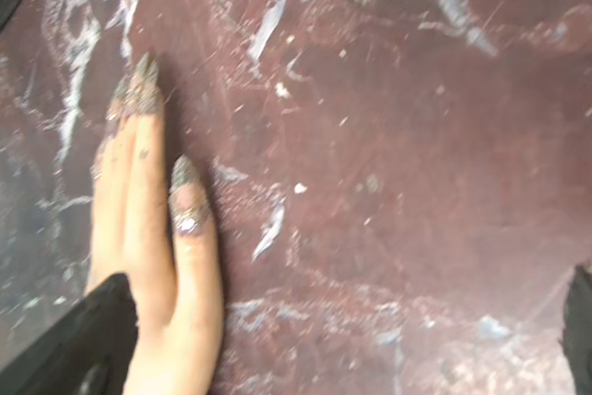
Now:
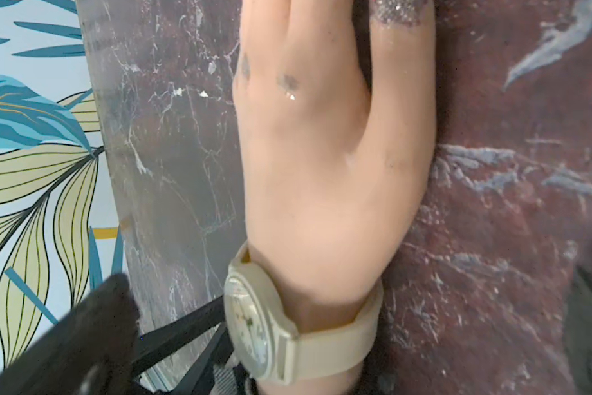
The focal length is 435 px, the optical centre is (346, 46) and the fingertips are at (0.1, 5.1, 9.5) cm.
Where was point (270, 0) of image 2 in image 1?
[111, 229]
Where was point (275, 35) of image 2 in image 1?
[115, 254]
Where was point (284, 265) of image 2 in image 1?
out of view
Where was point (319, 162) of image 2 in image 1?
[147, 337]
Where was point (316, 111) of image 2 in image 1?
[145, 302]
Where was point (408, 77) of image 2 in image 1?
[200, 266]
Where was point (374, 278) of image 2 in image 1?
out of view
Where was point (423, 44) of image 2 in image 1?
[207, 244]
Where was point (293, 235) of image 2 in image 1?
out of view
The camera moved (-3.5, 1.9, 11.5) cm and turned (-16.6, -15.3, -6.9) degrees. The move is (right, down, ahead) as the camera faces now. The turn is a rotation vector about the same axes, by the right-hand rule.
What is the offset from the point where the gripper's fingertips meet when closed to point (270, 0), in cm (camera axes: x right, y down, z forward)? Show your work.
Same point in image 1: (111, 229)
Lens distortion: small, but non-square pixels can throw off triangulation
Depth by eye ≈ 13.6 cm
Right of the camera = (x - centre x) * depth / focal length = (270 - 346) * 13.6 / 435 = -2.4 cm
Down from the camera = (y - centre y) * depth / focal length = (0 - 46) * 13.6 / 435 = -1.4 cm
Offset = (right, down, depth) - fingertips = (-2.4, -1.4, 13.6) - (0.1, 5.1, 9.5) = (-2.5, -6.5, 4.1) cm
Between the fingers? no
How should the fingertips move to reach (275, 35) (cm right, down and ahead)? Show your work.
Same point in image 1: (115, 254)
Lens distortion: small, but non-square pixels can throw off triangulation
Depth by eye ≈ 13.3 cm
Right of the camera = (x - centre x) * depth / focal length = (275 - 346) * 13.3 / 435 = -2.2 cm
Down from the camera = (y - centre y) * depth / focal length = (35 - 46) * 13.3 / 435 = -0.3 cm
Offset = (right, down, depth) - fingertips = (-2.2, -0.3, 13.3) - (0.1, 5.1, 9.5) = (-2.3, -5.4, 3.8) cm
Between the fingers? no
